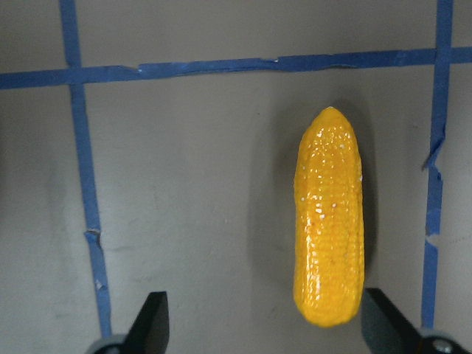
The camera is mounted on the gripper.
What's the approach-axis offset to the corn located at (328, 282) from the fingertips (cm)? 4.1 centimetres
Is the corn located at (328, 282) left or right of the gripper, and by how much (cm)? right 4.1 centimetres
